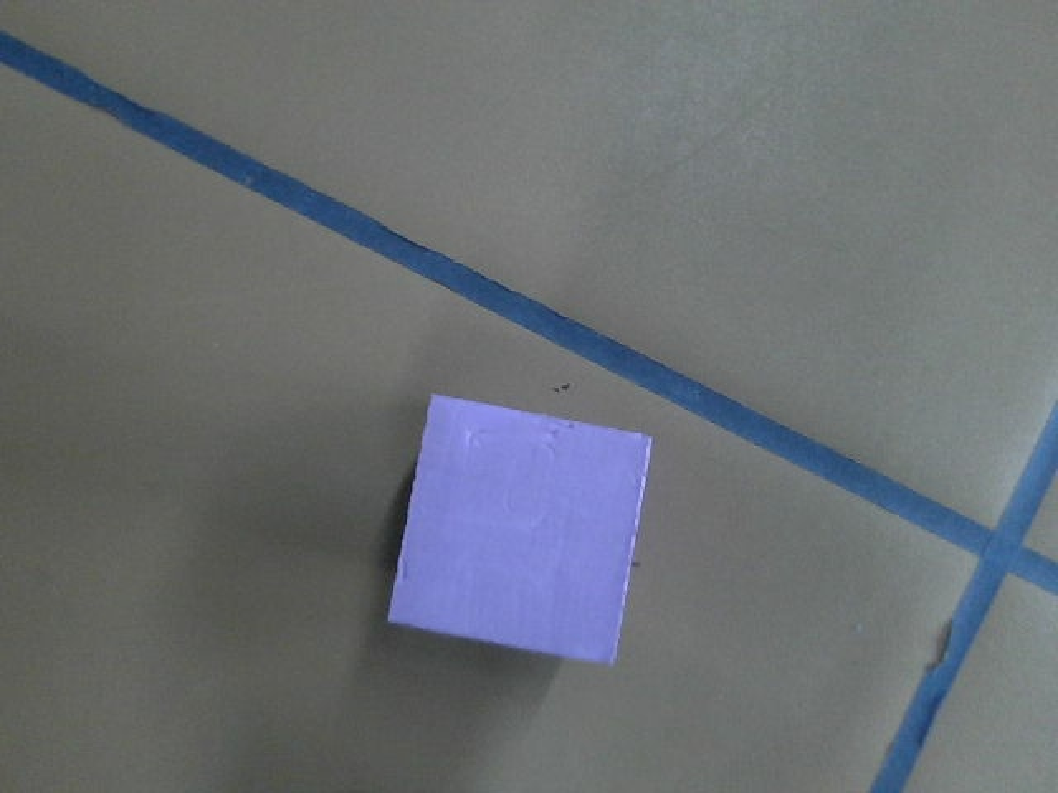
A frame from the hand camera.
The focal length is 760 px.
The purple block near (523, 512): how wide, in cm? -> 6 cm wide.
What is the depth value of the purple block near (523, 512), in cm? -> The camera is 20 cm from the purple block near (523, 512).
